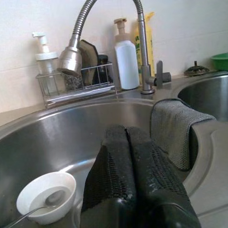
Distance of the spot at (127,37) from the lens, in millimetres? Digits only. 508
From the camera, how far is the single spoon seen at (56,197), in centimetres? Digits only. 38.6
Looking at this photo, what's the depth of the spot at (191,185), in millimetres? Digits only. 179
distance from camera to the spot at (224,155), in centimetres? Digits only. 21.3
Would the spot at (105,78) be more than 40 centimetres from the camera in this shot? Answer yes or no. yes
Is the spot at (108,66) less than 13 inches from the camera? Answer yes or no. no
